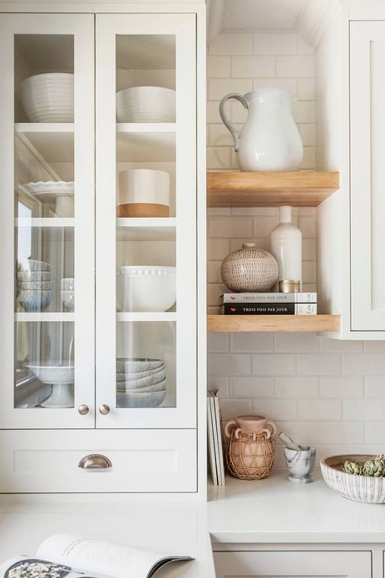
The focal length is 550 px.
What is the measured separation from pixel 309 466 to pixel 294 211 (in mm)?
901

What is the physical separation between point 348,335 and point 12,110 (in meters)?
1.24

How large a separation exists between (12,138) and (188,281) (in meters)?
0.69

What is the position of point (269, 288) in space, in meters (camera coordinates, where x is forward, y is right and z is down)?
(1.86, 0.26, 0.00)

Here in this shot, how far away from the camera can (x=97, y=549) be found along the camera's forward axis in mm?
1246

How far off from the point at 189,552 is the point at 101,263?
84 centimetres

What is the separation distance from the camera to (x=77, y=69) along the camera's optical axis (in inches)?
66.4

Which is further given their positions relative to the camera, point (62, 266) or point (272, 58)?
point (272, 58)

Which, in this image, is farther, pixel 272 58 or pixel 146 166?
pixel 272 58

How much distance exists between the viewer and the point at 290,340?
2.04m

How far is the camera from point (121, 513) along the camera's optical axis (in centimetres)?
158

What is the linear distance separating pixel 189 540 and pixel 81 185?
1.05 meters

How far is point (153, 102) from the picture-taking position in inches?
67.6

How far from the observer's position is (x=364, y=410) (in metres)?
2.03

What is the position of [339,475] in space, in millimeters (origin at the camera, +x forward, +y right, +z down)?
(1672, 446, 565)

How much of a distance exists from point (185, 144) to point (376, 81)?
627 mm

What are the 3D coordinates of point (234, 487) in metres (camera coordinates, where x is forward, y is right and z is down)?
(1.79, 0.14, 0.65)

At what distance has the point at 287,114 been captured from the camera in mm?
1824

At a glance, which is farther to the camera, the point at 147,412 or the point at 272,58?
the point at 272,58

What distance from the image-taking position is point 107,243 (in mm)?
1670

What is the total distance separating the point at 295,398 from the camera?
6.65 ft
